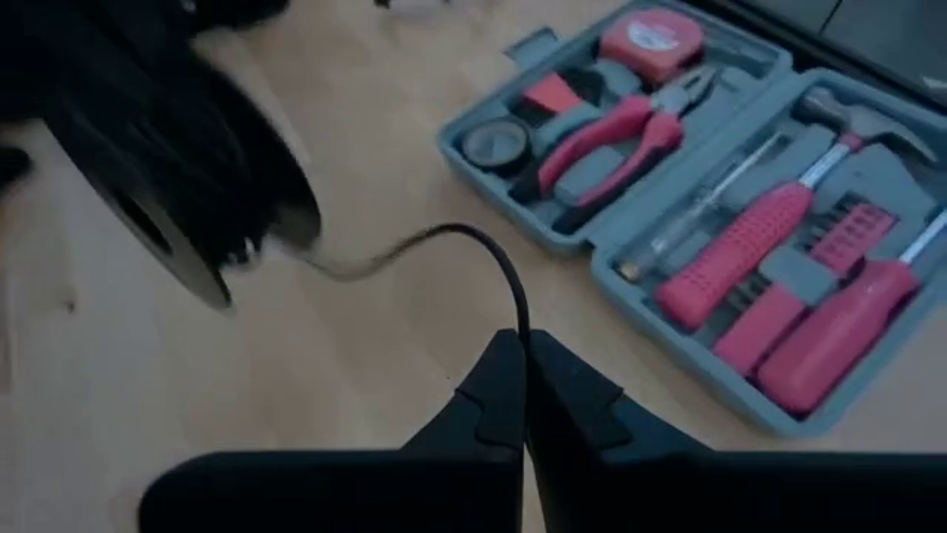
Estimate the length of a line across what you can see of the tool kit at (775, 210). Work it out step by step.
Real size ≈ 25.7 cm
Opposite edges: (571, 39), (915, 327)
Size in the image = √((915 - 571)² + (327 - 39)²) = 449 px
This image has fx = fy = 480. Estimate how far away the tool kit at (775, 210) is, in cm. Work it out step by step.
Distance = focal length × real size / size in the image = 480 × 25.7 / 449 = 27.5 cm
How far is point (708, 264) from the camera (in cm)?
23.3
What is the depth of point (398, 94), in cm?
36.6
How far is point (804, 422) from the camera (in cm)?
19.2
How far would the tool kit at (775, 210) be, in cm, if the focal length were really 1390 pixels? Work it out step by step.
Distance = focal length × real size / size in the image = 1390 × 25.7 / 449 = 79.6 cm
